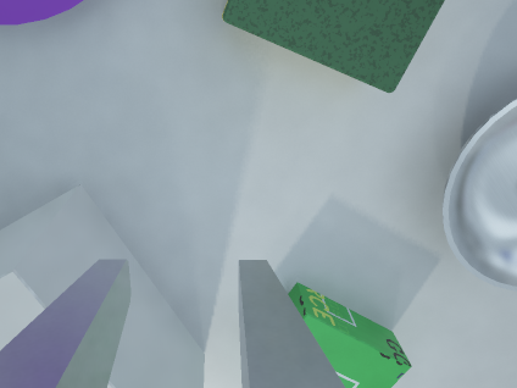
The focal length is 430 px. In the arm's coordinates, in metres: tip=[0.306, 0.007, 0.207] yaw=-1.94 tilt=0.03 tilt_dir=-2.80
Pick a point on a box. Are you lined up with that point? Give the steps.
Box: at (16, 289)
Spot straight below the gripper: (201, 130)
Gap right in the image ≈ -0.072 m
Gap up in the image ≈ -0.041 m
Image right, in the arm's axes = (cos(yaw), sin(yaw)) = (cos(-1.94), sin(-1.94)) = (-0.361, -0.933)
Image up, in the arm's axes = (-sin(yaw), cos(yaw)) = (0.933, -0.361)
Move = gap right × image right + gap up × image up = -0.072 × (-0.361, -0.933) + (-0.041) × (0.933, -0.361) = (-0.012, 0.082) m
Target = tip + move = (0.306, 0.007) + (-0.012, 0.082) = (0.294, 0.089) m
Length of the move = √((-0.012)² + 0.082²) = 0.083 m
Lined up (within 0.02 m)? 0.083 ≥ 0.02, so no
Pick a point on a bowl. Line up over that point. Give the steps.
Bowl: at (504, 198)
Spot straight below the gripper: (201, 130)
Gap right in the image ≈ 0.177 m
Gap up in the image ≈ -0.041 m
Image right, in the arm's axes = (cos(yaw), sin(yaw)) = (cos(-1.94), sin(-1.94)) = (-0.361, -0.933)
Image up, in the arm's axes = (-sin(yaw), cos(yaw)) = (0.933, -0.361)
Move = gap right × image right + gap up × image up = 0.177 × (-0.361, -0.933) + (-0.041) × (0.933, -0.361) = (-0.102, -0.150) m
Target = tip + move = (0.306, 0.007) + (-0.102, -0.150) = (0.204, -0.143) m
Length of the move = √((-0.102)² + (-0.150)²) = 0.181 m
Lined up to begin with (within 0.02 m)? 0.181 ≥ 0.02, so no
